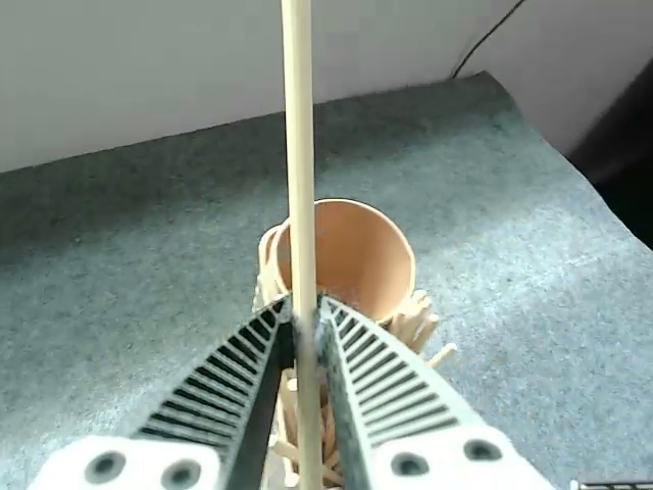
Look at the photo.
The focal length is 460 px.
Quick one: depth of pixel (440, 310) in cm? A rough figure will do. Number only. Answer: 50
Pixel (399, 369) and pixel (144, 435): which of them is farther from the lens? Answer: pixel (399, 369)
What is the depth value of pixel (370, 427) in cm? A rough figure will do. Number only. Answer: 9
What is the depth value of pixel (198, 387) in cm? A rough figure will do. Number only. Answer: 10
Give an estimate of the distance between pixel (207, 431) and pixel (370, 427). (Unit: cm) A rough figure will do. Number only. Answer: 3
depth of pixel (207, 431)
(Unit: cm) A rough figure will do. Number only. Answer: 9
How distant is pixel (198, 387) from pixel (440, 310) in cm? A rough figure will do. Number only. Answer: 43
